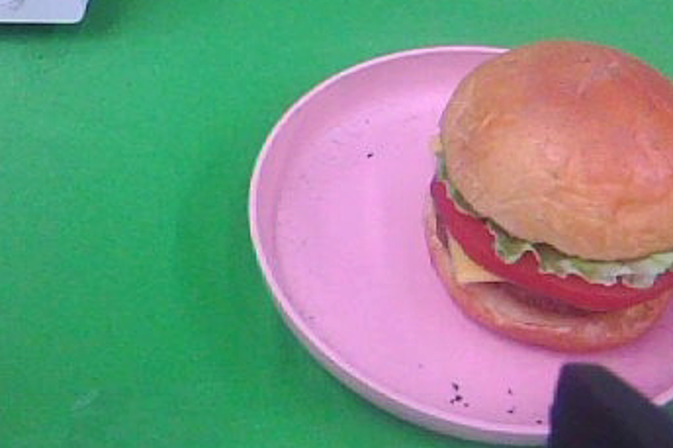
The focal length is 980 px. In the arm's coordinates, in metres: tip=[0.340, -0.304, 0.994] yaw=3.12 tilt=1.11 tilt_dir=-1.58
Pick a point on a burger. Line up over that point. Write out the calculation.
Burger: at (576, 192)
Where the gripper would land: below the image
Error right in the image ~ 0.105 m
Error up in the image ~ 0.168 m
Image right, in the arm's axes = (cos(yaw), sin(yaw)) = (cos(3.12), sin(3.12)) = (-1.000, 0.022)
Image up, in the arm's axes = (-sin(yaw), cos(yaw)) = (-0.022, -1.000)
Move = error right * image right + error up * image up = 0.105 * (-1.000, 0.022) + 0.168 * (-0.022, -1.000) = (-0.109, -0.166) m
Goal = tip + move = (0.340, -0.304) + (-0.109, -0.166) = (0.231, -0.470) m
Length of the move = sqrt((-0.109)**2 + (-0.166)**2) = 0.199 m
Lined up before moving (within 0.02 m)? 0.199 >= 0.02, so no
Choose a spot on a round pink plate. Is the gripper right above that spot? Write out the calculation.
Round pink plate: at (347, 216)
Where the gripper would land: below the image
Error right in the image ~ 0.032 m
Error up in the image ~ 0.230 m
Image right, in the arm's axes = (cos(yaw), sin(yaw)) = (cos(3.12), sin(3.12)) = (-1.000, 0.022)
Image up, in the arm's axes = (-sin(yaw), cos(yaw)) = (-0.022, -1.000)
Move = error right * image right + error up * image up = 0.032 * (-1.000, 0.022) + 0.230 * (-0.022, -1.000) = (-0.037, -0.229) m
Goal = tip + move = (0.340, -0.304) + (-0.037, -0.229) = (0.303, -0.533) m
Length of the move = sqrt((-0.037)**2 + (-0.229)**2) = 0.232 m
Lined up (within 0.02 m)? 0.232 >= 0.02, so no
